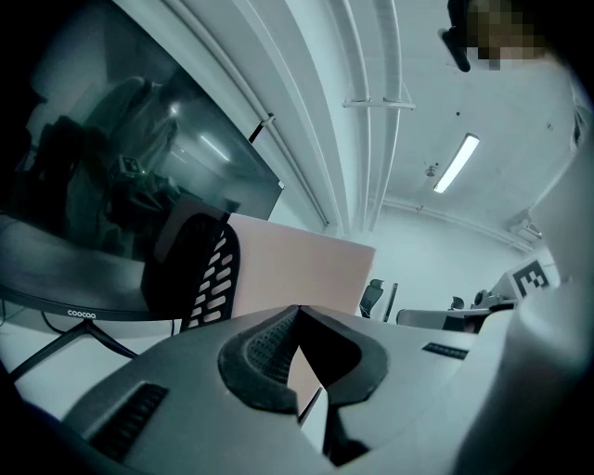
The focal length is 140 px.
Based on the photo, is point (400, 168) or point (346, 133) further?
point (400, 168)

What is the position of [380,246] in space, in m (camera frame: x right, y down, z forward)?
(1.715, 0.208, 2.724)

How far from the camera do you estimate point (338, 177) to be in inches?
55.58

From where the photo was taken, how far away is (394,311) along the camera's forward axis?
2214mm

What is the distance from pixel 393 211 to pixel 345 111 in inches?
106.53

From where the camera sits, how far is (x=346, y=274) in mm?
133

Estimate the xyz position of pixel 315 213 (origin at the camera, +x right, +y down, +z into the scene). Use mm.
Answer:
(206, -292, 1771)

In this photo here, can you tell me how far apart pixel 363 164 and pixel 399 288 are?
249.0cm

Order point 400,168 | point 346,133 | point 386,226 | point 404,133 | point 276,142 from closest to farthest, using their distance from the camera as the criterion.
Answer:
1. point 276,142
2. point 346,133
3. point 404,133
4. point 400,168
5. point 386,226

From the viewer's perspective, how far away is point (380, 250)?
268.4cm

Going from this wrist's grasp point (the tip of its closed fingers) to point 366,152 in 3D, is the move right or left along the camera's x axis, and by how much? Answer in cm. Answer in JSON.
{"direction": "right", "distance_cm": 53.7}

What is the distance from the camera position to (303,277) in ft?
0.47

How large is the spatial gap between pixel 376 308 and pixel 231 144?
123.23 inches

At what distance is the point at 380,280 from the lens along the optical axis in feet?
7.59

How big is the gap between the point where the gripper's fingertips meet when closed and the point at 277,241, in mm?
80

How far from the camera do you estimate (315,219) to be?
181.4cm

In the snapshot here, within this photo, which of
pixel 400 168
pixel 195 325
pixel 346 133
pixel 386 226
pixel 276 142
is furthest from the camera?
pixel 386 226

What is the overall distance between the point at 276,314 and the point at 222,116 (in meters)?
0.28

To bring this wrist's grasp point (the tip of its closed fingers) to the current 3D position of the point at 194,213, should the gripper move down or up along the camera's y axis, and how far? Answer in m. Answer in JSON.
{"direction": "up", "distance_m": 0.088}

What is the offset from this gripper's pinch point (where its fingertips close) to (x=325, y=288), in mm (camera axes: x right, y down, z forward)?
(19, -1, 26)

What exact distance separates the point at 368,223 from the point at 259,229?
267.6cm

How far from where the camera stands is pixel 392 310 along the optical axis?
88.16 inches

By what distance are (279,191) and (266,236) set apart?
21.4 centimetres

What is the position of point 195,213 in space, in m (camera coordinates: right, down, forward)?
(-0.157, -0.034, 0.183)

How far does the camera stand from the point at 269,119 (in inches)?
27.28

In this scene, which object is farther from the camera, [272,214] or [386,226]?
[386,226]

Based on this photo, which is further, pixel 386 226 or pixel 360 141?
pixel 386 226
